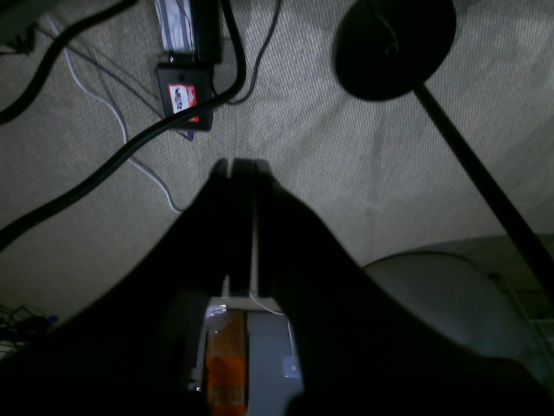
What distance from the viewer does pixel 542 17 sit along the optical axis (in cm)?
58.3

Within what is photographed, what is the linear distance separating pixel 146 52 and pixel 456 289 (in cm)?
107.9

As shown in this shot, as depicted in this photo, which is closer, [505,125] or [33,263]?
[505,125]

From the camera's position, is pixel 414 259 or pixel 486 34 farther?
pixel 414 259

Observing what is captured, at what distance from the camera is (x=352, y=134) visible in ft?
2.431

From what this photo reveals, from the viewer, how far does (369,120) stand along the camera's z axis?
28.31 inches

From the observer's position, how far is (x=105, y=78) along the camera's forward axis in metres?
0.584

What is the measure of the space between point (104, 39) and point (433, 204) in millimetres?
888

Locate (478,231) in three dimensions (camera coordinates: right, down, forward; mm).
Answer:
(618, 73, 1041)

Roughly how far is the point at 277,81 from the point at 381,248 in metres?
0.675

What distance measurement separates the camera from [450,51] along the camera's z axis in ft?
2.008

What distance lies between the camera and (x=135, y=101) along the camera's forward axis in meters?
0.623

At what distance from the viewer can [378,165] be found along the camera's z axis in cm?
81.6

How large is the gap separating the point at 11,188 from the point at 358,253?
103.9 cm

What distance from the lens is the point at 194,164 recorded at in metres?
0.761

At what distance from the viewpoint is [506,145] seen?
2.574ft

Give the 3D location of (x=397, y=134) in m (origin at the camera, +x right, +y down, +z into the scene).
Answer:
(0.272, -0.167, 0.754)

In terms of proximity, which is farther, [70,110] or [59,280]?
[59,280]

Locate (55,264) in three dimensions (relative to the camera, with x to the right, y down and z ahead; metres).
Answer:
(-0.776, 0.199, 1.036)

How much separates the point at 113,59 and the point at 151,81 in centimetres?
7.4

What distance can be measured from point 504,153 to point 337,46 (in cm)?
50.8
